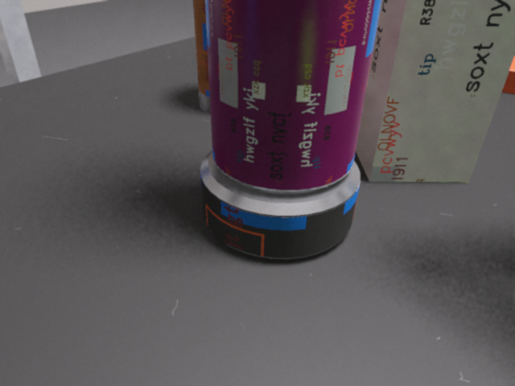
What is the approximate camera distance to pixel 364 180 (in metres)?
0.275

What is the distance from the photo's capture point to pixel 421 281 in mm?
202

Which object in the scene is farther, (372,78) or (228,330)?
(372,78)

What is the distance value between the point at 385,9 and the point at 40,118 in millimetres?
274

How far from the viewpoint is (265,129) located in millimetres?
176

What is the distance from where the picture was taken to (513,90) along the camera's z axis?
40.7cm

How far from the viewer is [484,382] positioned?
0.159 meters

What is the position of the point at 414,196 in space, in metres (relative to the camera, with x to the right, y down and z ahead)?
(0.098, 0.002, 0.261)

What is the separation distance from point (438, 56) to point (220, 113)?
127mm

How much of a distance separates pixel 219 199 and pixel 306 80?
0.071 meters

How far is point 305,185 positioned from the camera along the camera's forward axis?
0.629 ft

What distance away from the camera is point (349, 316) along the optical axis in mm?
183

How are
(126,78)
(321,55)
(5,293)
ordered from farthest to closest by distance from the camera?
1. (126,78)
2. (5,293)
3. (321,55)

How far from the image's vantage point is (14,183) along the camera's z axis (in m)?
0.264

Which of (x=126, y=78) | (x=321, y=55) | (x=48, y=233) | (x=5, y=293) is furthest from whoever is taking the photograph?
(x=126, y=78)

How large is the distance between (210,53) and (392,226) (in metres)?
0.136

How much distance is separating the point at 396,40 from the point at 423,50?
0.016m

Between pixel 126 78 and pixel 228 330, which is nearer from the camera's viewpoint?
pixel 228 330

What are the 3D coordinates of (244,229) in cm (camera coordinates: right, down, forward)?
(-0.6, 1.7, 20.1)

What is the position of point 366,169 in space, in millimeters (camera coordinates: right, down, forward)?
(72, -16, 279)

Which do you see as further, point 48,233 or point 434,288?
point 48,233

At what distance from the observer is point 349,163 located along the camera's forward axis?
203 mm

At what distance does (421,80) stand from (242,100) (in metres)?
0.118
